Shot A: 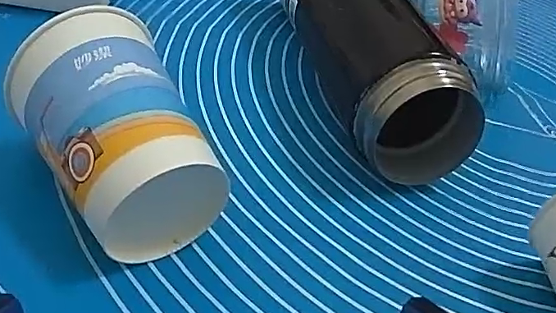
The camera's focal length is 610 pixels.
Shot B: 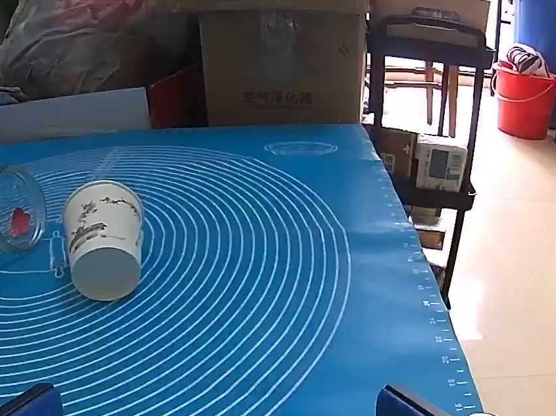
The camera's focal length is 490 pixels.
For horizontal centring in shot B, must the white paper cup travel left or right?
right

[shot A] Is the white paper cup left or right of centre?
left

